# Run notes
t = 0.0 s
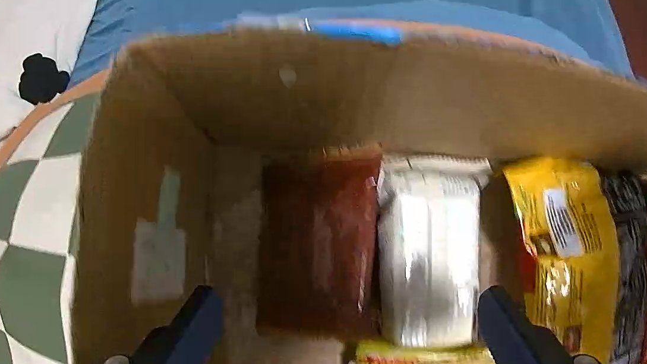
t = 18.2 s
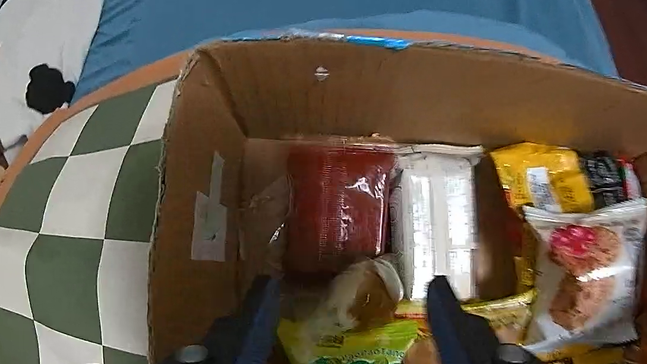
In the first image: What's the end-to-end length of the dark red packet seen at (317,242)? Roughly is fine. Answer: From one end to the other, the dark red packet seen at (317,242) is roughly 3 inches.
